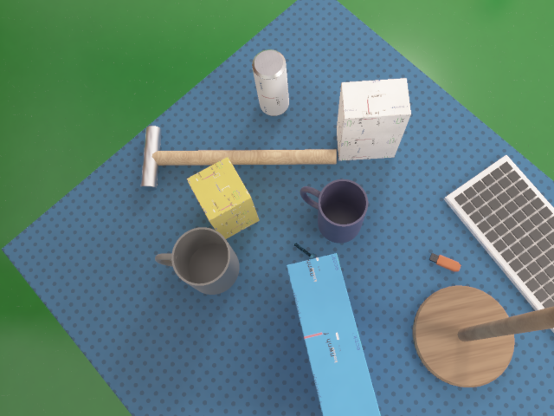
From the lens, the box at [223, 198] is about 770 mm away.
The keyboard at [550, 265] lies at roughly 822 mm from the camera.
Checking the point at [501, 79] against the point at [293, 321], the farther from the camera turns out to be the point at [501, 79].
